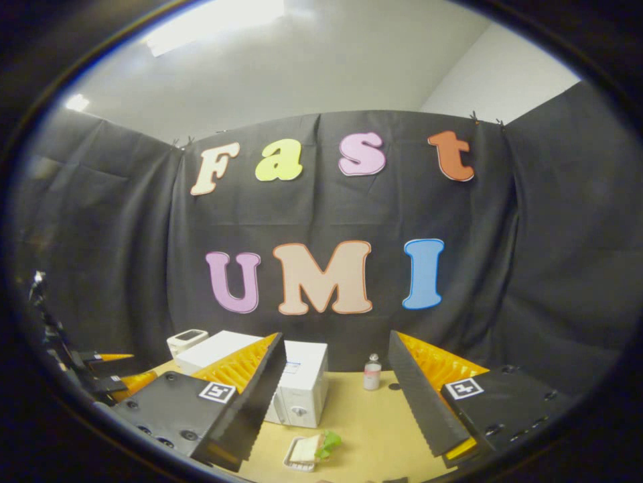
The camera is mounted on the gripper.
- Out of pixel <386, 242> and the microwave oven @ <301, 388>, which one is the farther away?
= pixel <386, 242>
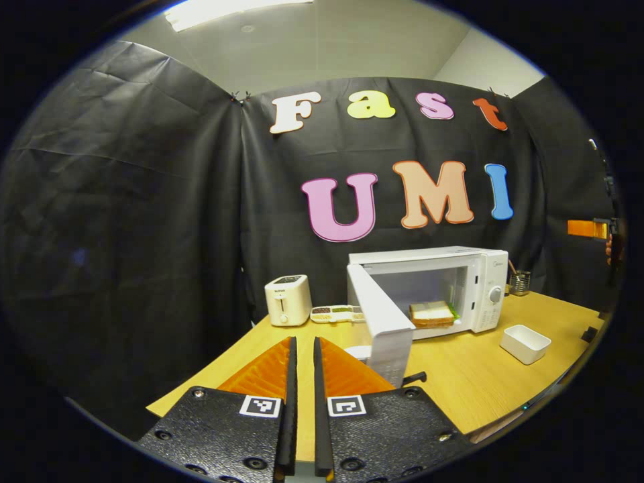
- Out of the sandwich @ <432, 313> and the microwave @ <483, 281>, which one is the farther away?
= sandwich
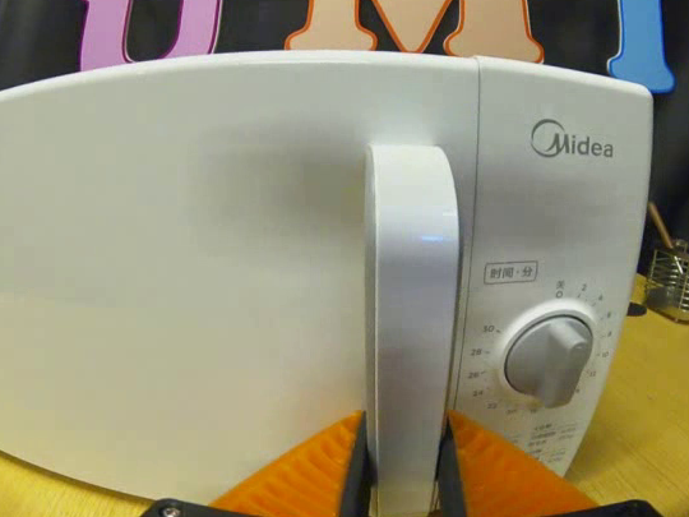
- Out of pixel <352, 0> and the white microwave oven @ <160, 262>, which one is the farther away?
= pixel <352, 0>
